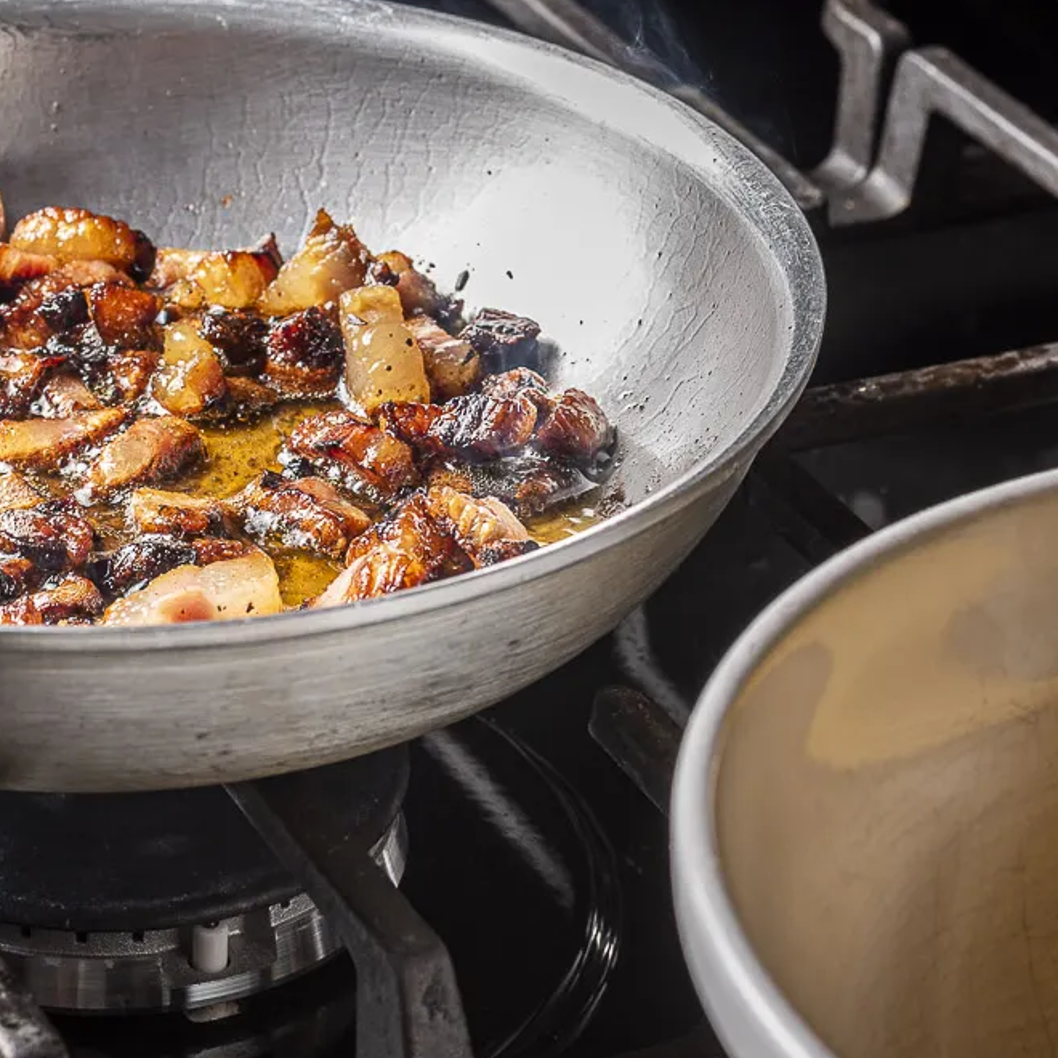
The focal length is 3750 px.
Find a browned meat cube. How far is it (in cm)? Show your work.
Position in the image: (202, 592)
Opposite edges: (106, 611), (278, 582)
Span in pixels = √((278 - 106)² + (611 - 582)²) = 174 px
Actual span ≈ 3.5 cm
Depth = focal length × actual span / span in pixels = 3750 × 3.5 / 174 = 75.4 cm
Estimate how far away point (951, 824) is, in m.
0.647
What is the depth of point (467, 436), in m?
0.826
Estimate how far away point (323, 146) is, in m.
0.921
